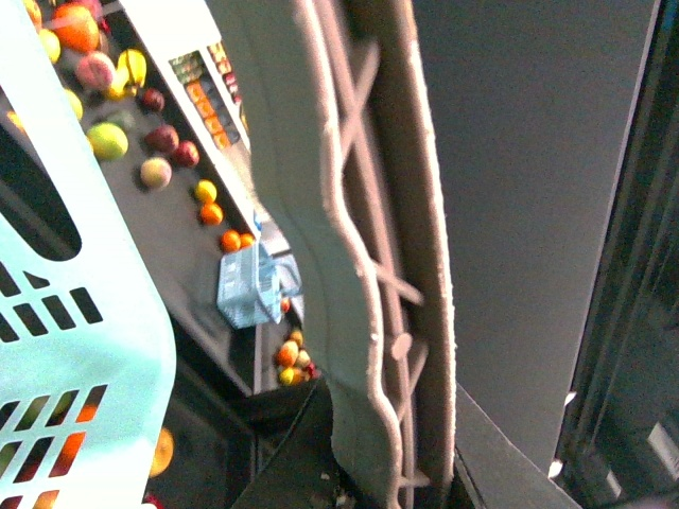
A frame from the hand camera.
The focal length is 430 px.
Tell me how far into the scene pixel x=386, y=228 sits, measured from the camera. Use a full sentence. Looking through the camera, pixel x=386, y=228 is about 6.6 cm away.
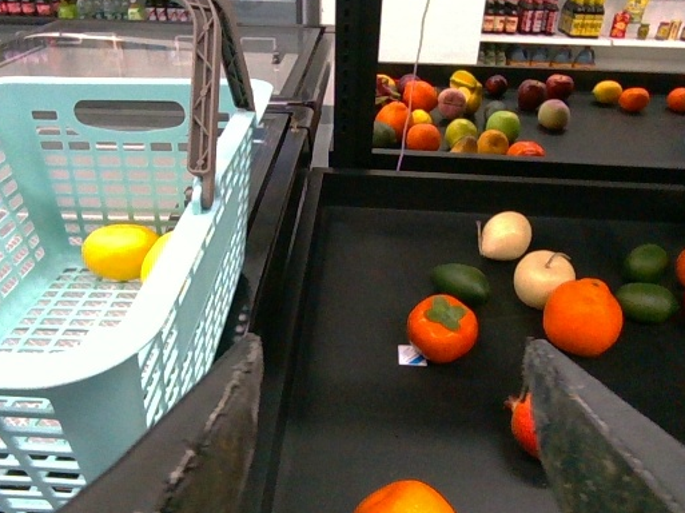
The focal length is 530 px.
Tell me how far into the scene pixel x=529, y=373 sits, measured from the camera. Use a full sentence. Looking through the camera, pixel x=529, y=373 is about 10.3 cm away.
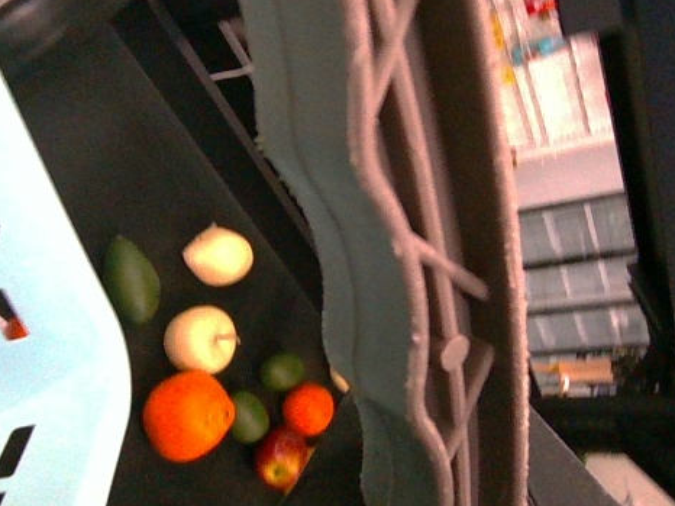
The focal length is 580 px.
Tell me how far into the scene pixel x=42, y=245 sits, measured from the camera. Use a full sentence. Looking through the camera, pixel x=42, y=245 is about 22.4 cm away.
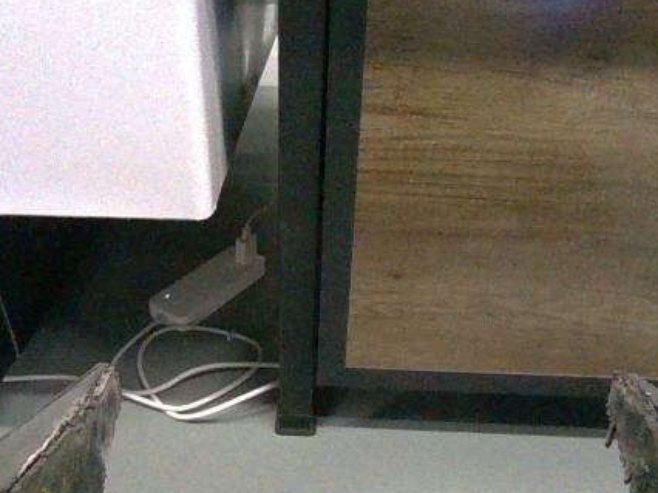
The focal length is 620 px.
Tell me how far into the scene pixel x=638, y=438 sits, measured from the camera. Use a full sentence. Looking through the camera, pixel x=638, y=438 is about 9.3 cm away.
